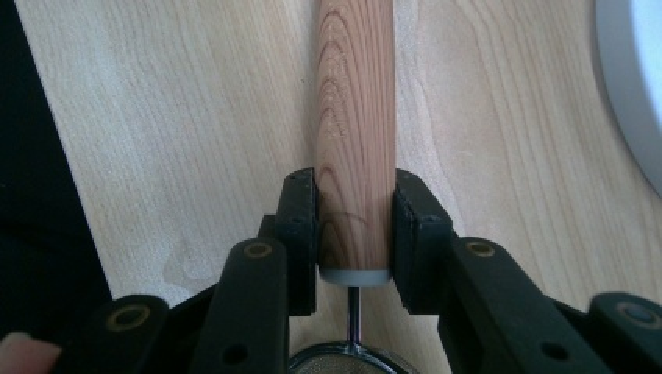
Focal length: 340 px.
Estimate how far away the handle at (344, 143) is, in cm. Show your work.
Real size ≈ 1.9 cm
Opposite edges: (317, 143), (394, 143)
Size in pixels = 394 - 317 = 77 px
Depth = focal length × real size / size in pixels = 340 × 1.9 / 77 = 8.4 cm
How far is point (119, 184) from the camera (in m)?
0.108
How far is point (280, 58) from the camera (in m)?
0.108
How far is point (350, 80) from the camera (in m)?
0.081
